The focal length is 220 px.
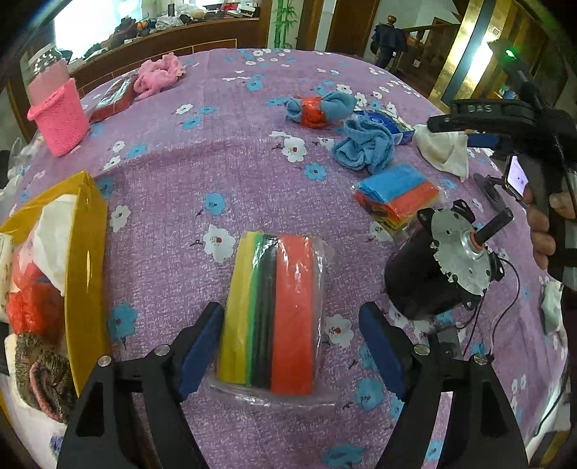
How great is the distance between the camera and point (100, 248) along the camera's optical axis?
0.115 m

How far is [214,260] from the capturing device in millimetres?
130

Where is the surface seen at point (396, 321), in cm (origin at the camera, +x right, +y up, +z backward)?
(6.7, -4.8, -12.5)

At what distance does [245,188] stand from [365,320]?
12.0cm

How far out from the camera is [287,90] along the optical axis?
24.8 cm

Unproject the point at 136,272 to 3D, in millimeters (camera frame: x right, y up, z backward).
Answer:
(-100, -16, -119)

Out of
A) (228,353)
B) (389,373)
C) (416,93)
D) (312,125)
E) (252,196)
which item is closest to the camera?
(389,373)

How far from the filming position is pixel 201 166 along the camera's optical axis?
0.535 feet

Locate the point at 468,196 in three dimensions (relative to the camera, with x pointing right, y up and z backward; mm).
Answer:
(208, 59, -195)

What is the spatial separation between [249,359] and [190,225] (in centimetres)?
9.4

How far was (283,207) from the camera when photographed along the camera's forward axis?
6.06 inches

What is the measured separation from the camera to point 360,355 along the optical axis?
0.369ft

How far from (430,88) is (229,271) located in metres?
2.693

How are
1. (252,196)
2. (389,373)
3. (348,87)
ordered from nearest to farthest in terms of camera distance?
(389,373) < (252,196) < (348,87)

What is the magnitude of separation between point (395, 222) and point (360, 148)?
0.071 metres

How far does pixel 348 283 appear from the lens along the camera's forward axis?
5.27 inches

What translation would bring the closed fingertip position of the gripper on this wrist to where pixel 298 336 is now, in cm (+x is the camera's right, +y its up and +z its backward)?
(0.3, -0.6, 3.5)

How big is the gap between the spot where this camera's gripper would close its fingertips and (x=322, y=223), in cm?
5.9

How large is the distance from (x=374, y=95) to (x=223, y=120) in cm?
26.0

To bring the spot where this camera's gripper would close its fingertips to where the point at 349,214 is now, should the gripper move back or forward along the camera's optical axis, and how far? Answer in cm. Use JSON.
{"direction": "forward", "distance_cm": 2.9}

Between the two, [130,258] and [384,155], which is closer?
[130,258]

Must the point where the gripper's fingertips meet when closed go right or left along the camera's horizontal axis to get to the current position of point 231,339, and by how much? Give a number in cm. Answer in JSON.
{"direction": "left", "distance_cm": 2.8}

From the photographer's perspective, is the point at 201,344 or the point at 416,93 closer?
the point at 201,344

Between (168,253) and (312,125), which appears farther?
(312,125)

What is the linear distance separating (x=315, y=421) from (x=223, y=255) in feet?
0.365

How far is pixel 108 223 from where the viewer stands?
13.1 centimetres

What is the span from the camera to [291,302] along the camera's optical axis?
10.1 centimetres
